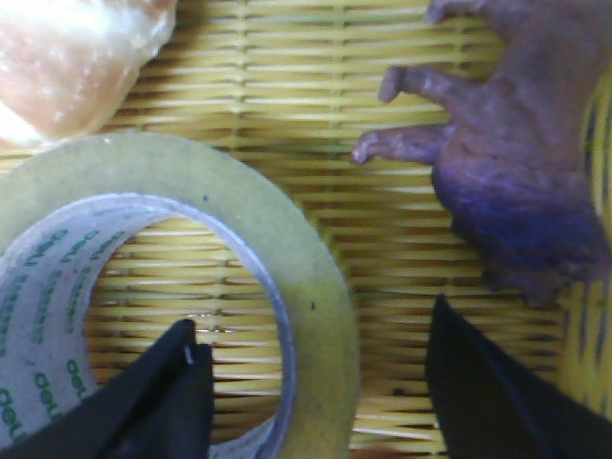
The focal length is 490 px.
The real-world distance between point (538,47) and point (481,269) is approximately 0.067 m.
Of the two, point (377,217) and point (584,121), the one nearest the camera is point (584,121).
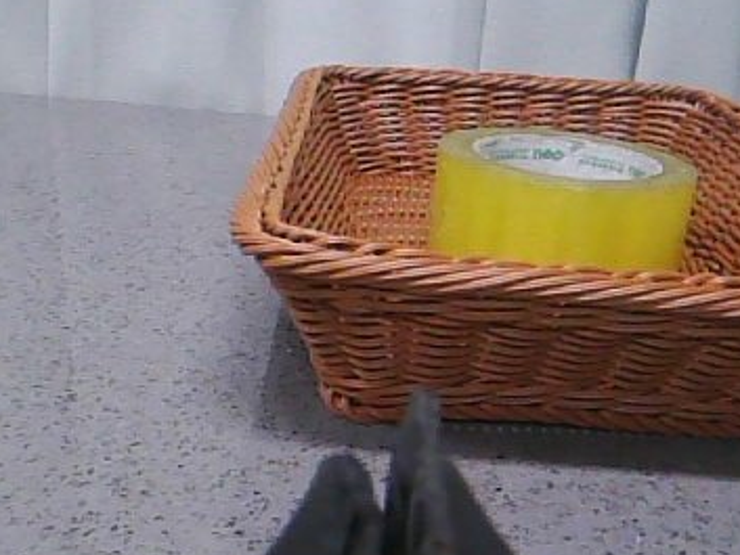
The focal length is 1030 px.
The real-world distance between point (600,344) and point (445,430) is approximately 0.062 m.
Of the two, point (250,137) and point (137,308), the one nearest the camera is point (137,308).
